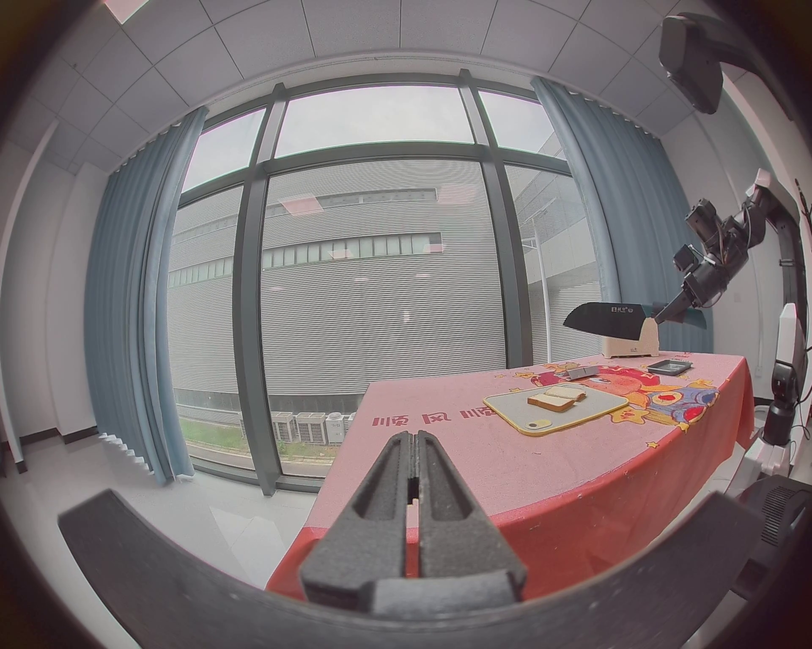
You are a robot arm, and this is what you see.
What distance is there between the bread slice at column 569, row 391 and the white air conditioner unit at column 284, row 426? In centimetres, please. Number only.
140.3
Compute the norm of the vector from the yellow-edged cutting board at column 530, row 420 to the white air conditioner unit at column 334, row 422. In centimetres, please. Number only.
111.6
